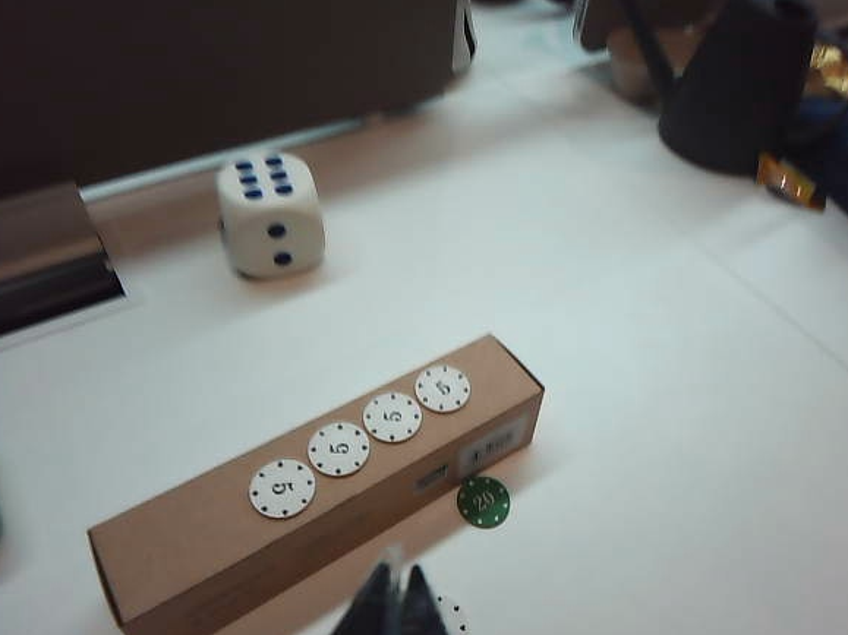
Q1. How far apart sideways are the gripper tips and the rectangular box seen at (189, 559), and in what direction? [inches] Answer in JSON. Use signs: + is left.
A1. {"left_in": 5.7}

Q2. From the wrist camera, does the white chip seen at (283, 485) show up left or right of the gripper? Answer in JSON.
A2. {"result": "left"}

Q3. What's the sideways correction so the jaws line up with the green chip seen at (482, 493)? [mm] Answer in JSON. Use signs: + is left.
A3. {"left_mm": -22}

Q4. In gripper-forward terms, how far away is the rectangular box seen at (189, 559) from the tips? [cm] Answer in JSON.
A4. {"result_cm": 19.8}

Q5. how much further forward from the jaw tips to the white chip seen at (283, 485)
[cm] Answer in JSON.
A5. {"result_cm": 24.2}

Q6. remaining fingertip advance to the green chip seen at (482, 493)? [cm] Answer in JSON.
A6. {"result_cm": 30.2}

